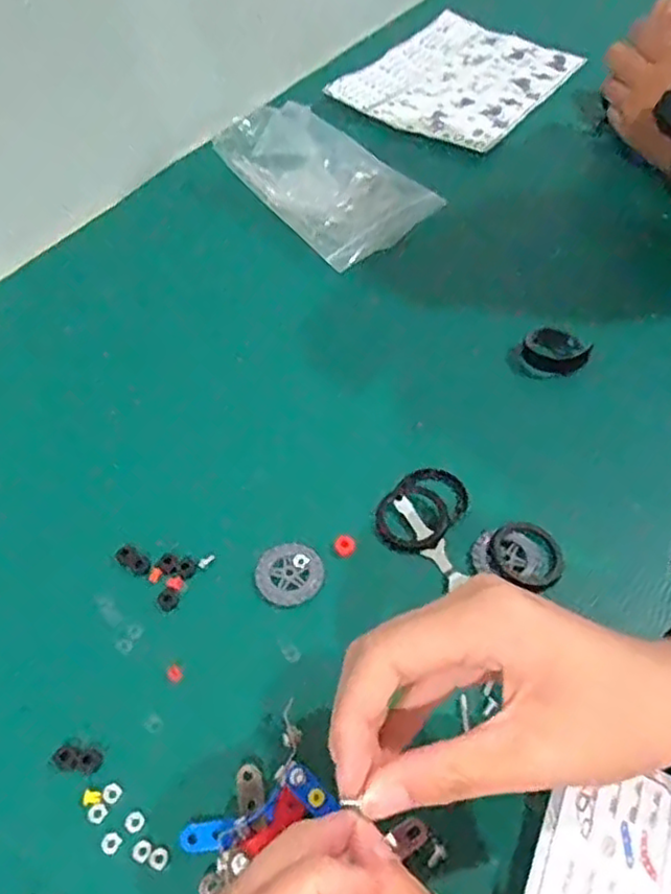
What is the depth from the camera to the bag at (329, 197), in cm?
52.7
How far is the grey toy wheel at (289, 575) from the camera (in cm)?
34.9
